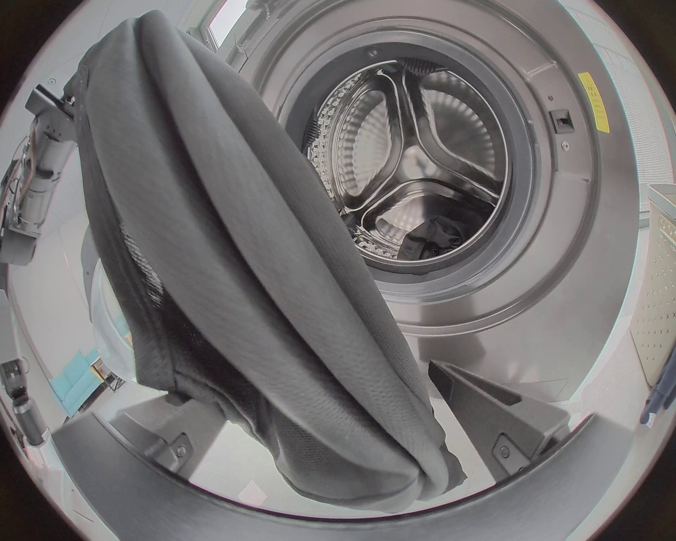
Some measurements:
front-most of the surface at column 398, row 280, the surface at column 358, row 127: surface at column 398, row 280
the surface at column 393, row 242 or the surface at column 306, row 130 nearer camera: surface at column 306, row 130
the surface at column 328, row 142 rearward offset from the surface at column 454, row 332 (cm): 22.7
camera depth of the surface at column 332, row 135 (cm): 44.6
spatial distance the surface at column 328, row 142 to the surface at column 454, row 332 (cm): 53.9
